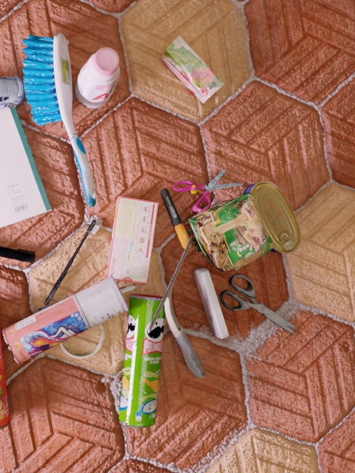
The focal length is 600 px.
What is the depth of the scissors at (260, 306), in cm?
117.8
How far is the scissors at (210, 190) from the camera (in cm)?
113.1
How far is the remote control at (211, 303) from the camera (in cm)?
113.6
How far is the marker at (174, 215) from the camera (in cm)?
114.6
